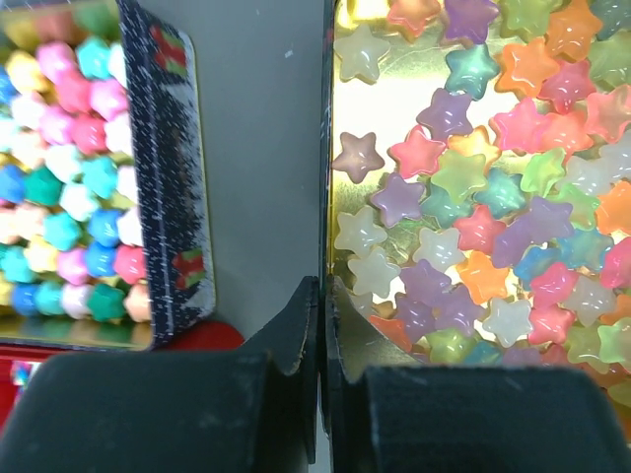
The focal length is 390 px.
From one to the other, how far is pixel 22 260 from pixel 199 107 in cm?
15.5

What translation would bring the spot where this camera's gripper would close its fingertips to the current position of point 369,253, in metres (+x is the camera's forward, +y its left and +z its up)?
(0.015, -0.020, 0.012)

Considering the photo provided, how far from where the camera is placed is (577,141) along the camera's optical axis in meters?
0.157

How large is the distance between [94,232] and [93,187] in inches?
1.05

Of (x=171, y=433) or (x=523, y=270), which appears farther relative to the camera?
(x=523, y=270)

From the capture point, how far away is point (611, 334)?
6.46 inches

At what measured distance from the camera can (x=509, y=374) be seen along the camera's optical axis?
0.033 metres

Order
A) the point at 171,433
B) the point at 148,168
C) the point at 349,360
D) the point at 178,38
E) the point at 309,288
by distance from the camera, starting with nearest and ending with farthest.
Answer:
the point at 171,433 < the point at 349,360 < the point at 309,288 < the point at 148,168 < the point at 178,38

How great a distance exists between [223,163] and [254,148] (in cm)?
2.1

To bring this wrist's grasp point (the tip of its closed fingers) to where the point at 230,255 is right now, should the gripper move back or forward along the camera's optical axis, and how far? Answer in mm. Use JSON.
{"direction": "forward", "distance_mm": 79}

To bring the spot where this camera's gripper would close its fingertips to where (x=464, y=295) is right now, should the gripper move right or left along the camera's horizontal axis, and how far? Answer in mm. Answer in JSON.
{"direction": "right", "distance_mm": 61}

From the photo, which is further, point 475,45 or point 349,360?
point 475,45

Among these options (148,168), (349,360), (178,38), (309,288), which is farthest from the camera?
(178,38)

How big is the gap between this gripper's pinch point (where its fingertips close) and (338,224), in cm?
2.9

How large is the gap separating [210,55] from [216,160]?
5.8 cm

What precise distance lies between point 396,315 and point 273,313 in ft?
0.282

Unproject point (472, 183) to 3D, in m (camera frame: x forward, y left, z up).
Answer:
(0.161, -0.064, 0.022)

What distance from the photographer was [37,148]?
0.233 m

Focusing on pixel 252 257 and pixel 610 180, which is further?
pixel 252 257

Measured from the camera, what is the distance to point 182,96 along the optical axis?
204 mm

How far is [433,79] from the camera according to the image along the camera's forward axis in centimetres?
15.6

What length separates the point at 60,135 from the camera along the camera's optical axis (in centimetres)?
22.8

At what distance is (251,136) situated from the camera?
0.214m

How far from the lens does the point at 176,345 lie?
19.9 centimetres

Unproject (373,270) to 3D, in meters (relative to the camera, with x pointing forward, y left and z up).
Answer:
(0.165, -0.022, -0.014)

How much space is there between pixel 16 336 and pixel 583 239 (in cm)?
30.3

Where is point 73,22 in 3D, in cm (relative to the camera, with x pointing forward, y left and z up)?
(19.7, 12.8, 11.1)
